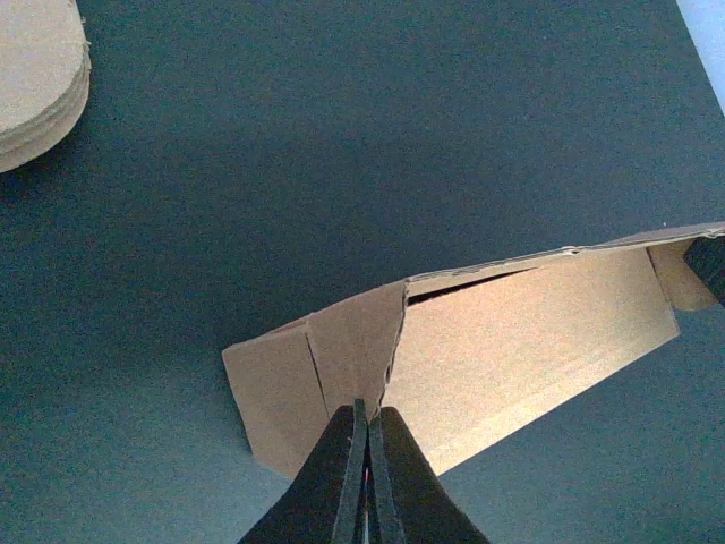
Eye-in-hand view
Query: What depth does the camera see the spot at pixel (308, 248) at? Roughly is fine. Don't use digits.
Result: twenty-three centimetres
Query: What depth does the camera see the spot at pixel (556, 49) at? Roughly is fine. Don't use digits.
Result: thirty-eight centimetres
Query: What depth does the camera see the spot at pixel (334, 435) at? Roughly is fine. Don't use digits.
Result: eight centimetres
